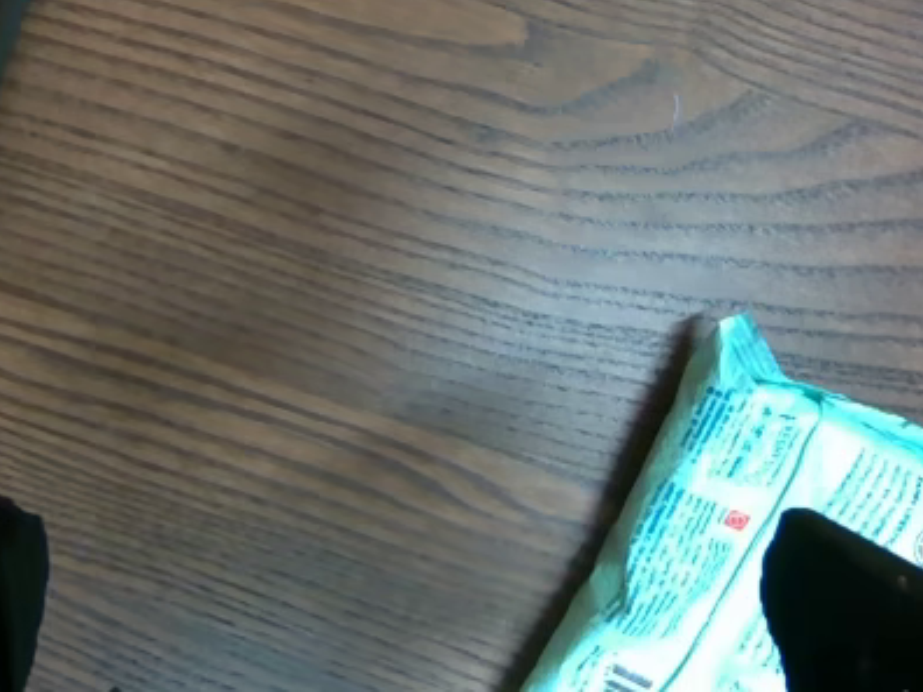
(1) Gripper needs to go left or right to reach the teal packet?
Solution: Right.
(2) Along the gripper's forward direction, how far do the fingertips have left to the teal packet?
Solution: Estimated 7.6cm.
